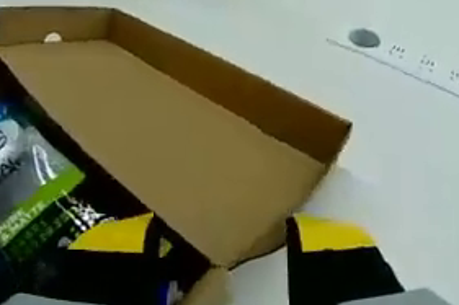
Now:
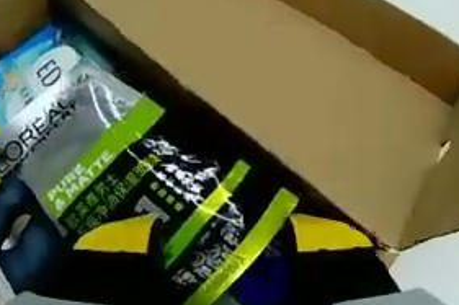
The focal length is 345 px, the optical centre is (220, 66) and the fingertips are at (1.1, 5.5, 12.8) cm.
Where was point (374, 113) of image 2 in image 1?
[239, 172]
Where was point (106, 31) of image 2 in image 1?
[41, 113]
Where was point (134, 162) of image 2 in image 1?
[60, 211]
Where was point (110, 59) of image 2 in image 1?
[44, 133]
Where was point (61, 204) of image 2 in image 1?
[6, 237]
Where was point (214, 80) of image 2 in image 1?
[121, 158]
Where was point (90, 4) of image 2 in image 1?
[28, 90]
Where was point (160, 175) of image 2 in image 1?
[78, 222]
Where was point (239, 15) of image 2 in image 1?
[143, 98]
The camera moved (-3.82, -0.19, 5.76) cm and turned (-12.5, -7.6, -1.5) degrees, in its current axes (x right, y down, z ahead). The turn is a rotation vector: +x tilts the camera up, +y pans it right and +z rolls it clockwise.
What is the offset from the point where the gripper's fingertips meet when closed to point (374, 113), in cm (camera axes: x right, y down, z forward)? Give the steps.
Match in image 1: (239, 172)
Lens distortion: too large to triangulate
Depth by eye ≈ 16.3 cm
Right of the camera ≈ 7.9 cm
Down from the camera ≈ 2.4 cm
From the fingertips = (right, down, depth) − fingertips = (7.9, 2.4, 16.3) − (1.1, 5.5, 12.8) = (6.8, -3.1, 3.5) cm
Would closing now pinch that exact spot? no
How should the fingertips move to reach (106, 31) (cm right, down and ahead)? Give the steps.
Match in image 1: (41, 113)
Lens distortion: too large to triangulate
Depth by eye ≈ 18.6 cm
Right of the camera ≈ -6.4 cm
Down from the camera ≈ -2.0 cm
From the fingertips = (right, down, depth) − fingertips = (-6.4, -2.0, 18.6) − (1.1, 5.5, 12.8) = (-7.5, -7.5, 5.8) cm
Would closing now pinch that exact spot? no
